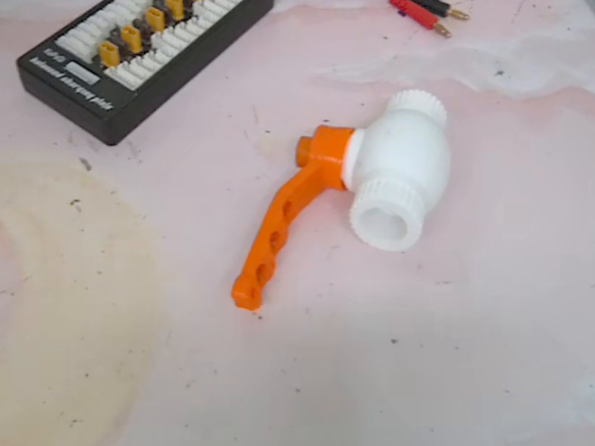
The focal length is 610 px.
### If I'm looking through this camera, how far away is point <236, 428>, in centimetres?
The camera is 22.5 cm from point <236, 428>.

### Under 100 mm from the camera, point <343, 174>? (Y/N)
N

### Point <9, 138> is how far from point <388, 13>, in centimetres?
Roughly 23.1 cm in a straight line.

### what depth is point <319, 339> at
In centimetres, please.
Approximately 24.8 cm.

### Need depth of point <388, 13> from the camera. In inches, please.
Roughly 14.7 in from the viewpoint.

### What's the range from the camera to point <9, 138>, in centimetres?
29.4 cm from the camera.

